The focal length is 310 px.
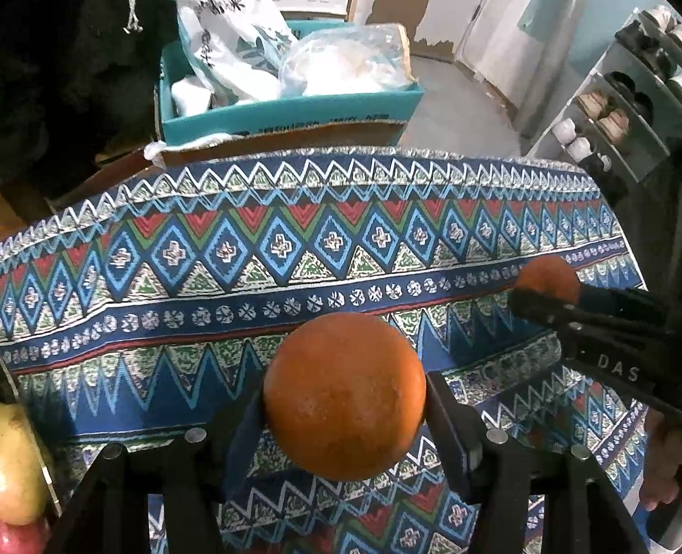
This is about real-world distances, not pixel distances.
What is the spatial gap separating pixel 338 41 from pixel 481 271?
0.347 meters

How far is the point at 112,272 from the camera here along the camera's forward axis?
14.8cm

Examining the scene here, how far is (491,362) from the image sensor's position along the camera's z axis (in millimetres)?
206

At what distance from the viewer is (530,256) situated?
0.856 feet

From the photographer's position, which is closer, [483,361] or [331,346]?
[331,346]

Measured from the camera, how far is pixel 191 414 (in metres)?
0.135

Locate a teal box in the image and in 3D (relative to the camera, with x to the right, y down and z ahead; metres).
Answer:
(292, 110), at (-0.057, -0.196, 0.316)

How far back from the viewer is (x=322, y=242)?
209 millimetres

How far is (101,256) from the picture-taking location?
0.512 feet

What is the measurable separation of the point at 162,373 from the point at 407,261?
0.181 meters

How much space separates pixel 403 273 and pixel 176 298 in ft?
0.508

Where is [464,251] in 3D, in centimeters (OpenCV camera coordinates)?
(10.4, -2.2, 24.1)

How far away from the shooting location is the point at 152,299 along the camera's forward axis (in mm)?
154

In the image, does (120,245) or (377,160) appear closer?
(120,245)

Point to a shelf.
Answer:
(644, 81)

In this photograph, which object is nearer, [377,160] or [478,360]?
[478,360]

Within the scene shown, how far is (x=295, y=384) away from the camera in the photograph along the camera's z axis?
0.090 metres

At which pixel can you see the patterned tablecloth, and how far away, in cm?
[296, 249], 20.1 cm

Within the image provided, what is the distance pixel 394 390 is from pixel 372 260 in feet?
0.439

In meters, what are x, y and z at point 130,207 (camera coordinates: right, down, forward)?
(-0.144, -0.050, 0.168)
